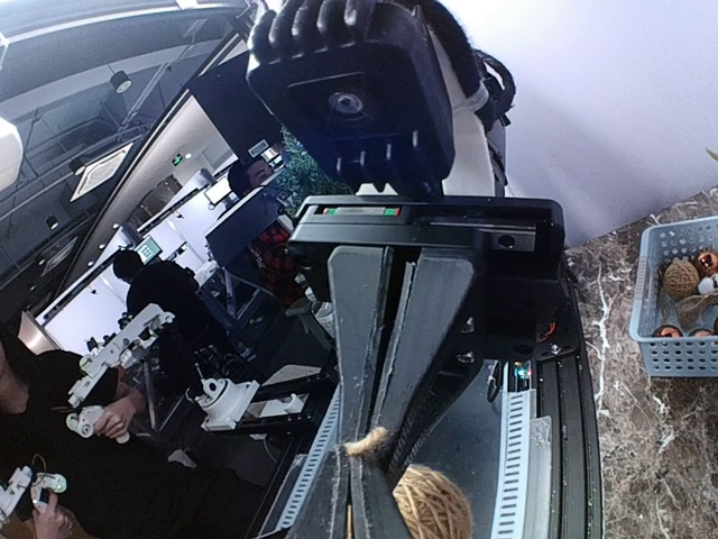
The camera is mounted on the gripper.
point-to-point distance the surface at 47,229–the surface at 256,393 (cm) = 465
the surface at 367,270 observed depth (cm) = 12
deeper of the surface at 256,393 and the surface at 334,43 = surface at 256,393
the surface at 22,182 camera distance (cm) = 292
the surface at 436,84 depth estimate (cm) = 7
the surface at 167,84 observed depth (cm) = 366
